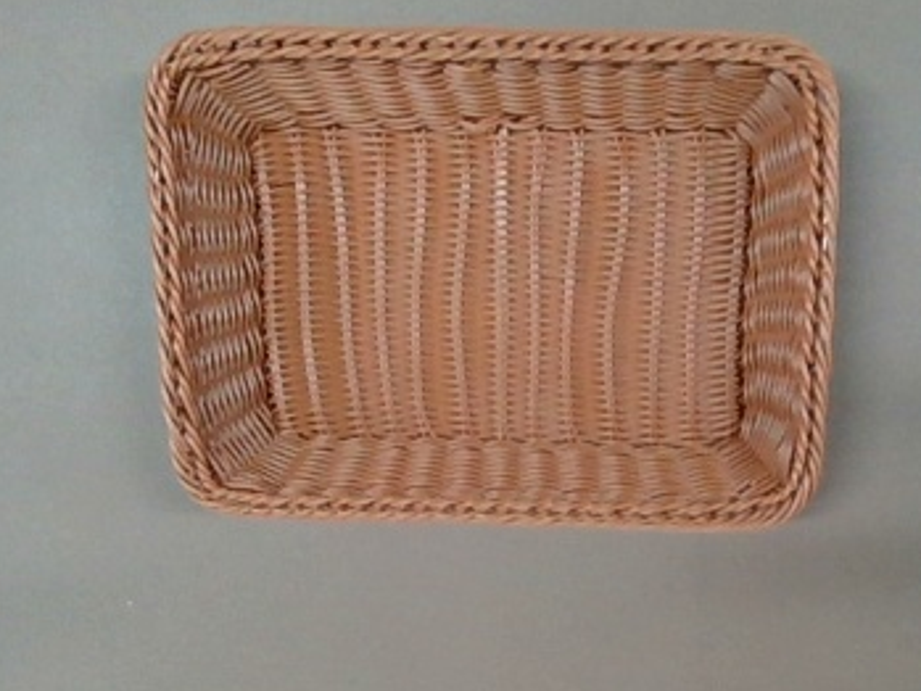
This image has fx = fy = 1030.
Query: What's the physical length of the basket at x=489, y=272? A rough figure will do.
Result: About 14 inches.
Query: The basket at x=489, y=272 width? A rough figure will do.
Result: About 9 inches.
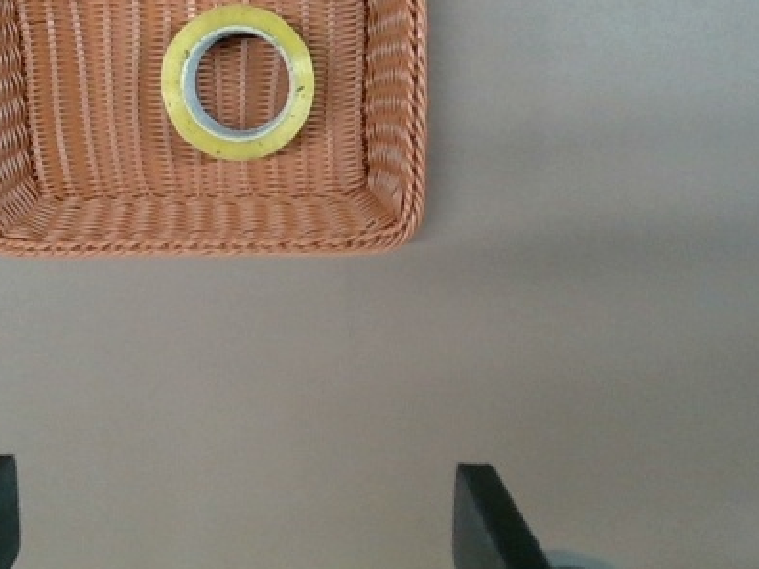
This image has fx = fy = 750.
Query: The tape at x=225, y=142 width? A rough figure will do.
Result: About 4 inches.
